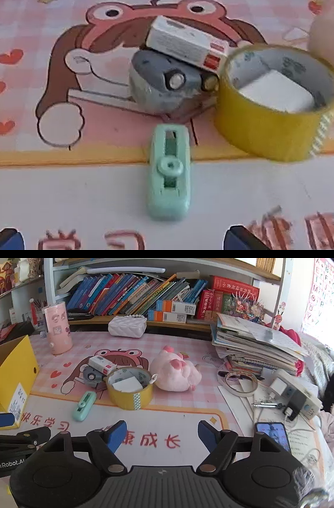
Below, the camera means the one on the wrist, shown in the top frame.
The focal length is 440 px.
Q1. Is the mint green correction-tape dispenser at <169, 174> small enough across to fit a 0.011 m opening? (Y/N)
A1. N

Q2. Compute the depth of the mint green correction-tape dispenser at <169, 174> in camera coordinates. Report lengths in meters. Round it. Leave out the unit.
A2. 0.26

